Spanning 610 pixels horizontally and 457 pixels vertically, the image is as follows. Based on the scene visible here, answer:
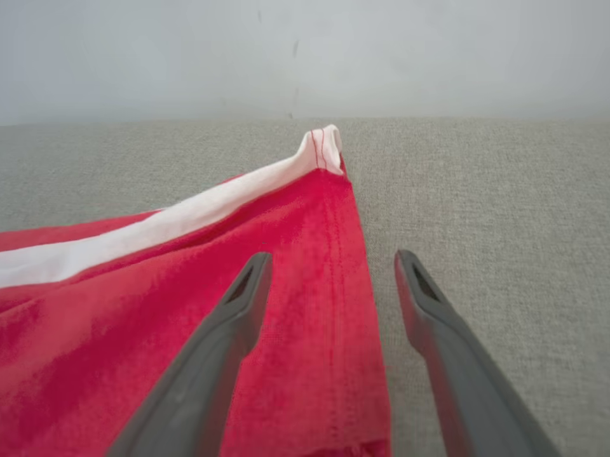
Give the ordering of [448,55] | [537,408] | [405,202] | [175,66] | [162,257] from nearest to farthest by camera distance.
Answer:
[537,408]
[162,257]
[405,202]
[448,55]
[175,66]

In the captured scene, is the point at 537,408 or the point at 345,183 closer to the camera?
the point at 537,408

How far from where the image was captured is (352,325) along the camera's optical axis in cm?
14.2

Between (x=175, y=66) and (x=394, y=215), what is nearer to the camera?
(x=394, y=215)

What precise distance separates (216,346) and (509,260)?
0.159 metres

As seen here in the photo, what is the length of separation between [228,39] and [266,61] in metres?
0.044

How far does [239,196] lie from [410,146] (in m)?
0.137

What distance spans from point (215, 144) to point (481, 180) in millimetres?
211

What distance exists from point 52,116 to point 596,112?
71.9 centimetres

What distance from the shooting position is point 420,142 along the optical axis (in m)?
0.240

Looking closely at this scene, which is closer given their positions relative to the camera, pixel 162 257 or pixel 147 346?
pixel 147 346

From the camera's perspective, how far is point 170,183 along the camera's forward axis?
23.9cm

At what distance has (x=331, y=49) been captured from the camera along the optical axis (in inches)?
12.87

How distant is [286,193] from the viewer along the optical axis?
199 mm

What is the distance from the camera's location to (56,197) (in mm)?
247

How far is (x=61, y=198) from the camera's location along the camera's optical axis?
9.64 inches

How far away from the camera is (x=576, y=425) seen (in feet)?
0.367

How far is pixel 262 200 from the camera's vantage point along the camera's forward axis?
0.195 m

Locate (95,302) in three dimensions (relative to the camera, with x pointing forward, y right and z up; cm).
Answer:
(16.5, -10.3, -3.7)

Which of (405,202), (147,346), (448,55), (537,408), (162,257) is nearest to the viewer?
(537,408)

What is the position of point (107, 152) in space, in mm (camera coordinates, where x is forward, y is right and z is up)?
(282, -166, 65)

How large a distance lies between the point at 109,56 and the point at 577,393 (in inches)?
20.36

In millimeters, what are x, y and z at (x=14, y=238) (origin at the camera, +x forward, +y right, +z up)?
(214, -184, -7)
